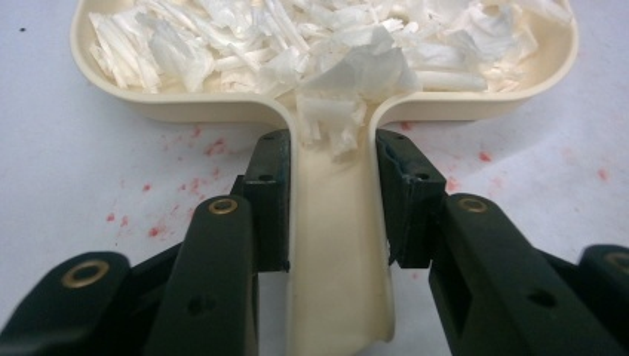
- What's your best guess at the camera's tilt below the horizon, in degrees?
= 76
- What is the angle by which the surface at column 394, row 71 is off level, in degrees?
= 48
